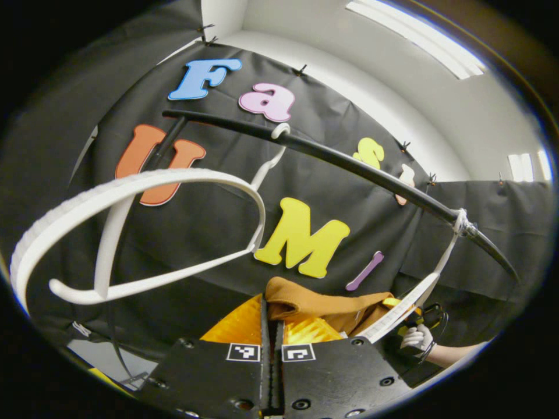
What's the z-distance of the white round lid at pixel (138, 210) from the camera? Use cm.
White round lid not found

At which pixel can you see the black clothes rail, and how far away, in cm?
(343, 160), 16.8 centimeters

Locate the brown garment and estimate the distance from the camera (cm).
(319, 308), 11.0 centimeters

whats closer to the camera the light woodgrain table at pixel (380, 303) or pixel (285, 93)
No light woodgrain table in view

